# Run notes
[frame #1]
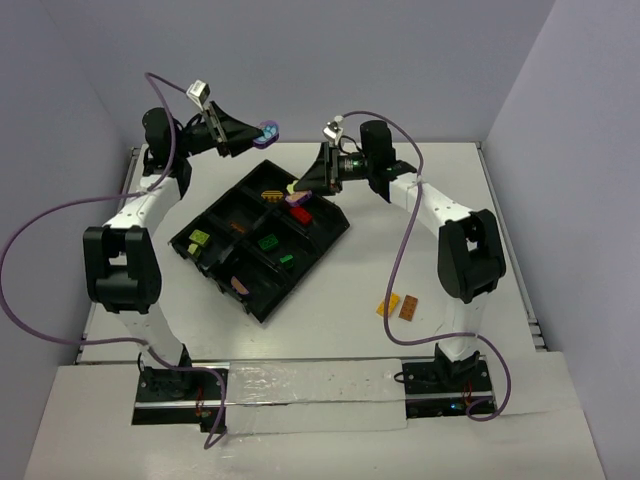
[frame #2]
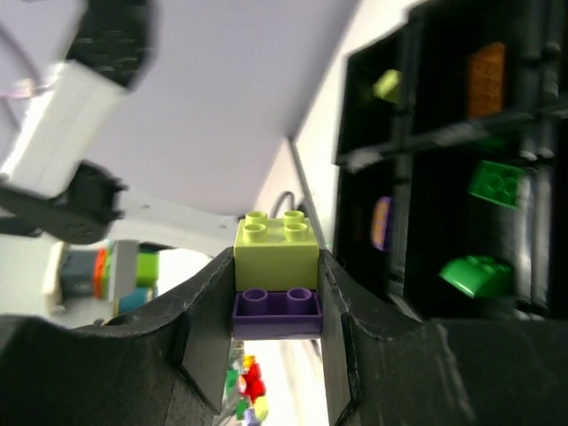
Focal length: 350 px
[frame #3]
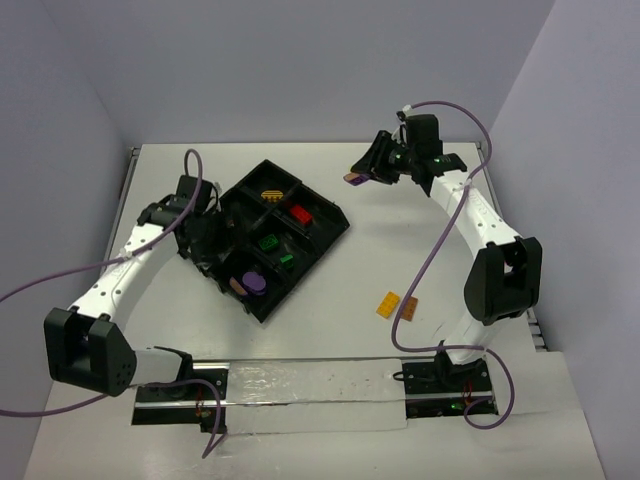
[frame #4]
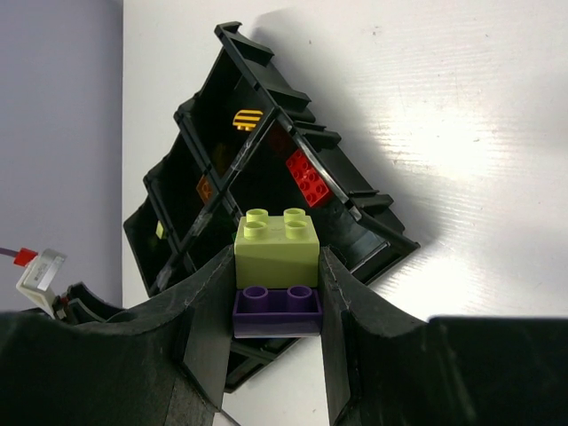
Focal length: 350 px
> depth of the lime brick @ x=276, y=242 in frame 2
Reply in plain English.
The lime brick @ x=276, y=242 in frame 2 sits about 13.3 cm away.
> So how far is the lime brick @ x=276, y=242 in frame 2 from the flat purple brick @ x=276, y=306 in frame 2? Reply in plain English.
My estimate is 2.4 cm.
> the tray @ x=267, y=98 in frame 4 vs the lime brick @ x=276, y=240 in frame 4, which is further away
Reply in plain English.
The tray sits farther back.
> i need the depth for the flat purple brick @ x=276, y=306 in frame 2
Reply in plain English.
The depth is 13.0 cm.
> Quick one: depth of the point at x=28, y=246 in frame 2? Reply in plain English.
I'd estimate 235.1 cm.
